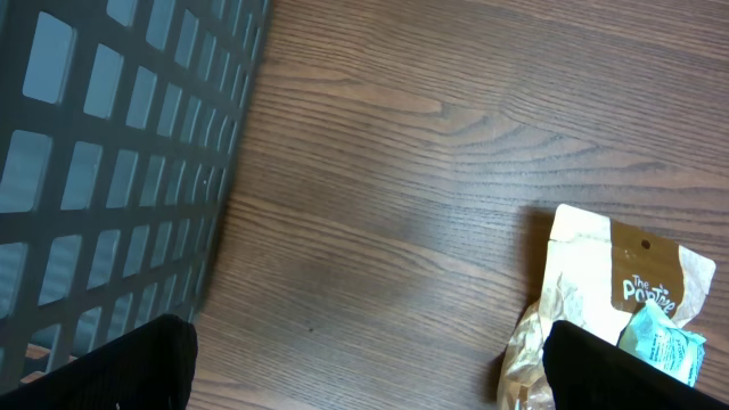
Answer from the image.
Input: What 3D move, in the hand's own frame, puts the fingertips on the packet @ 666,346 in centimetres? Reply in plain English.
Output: 19.5 centimeters right, 11.3 centimeters down and 10.2 centimeters forward in the gripper frame.
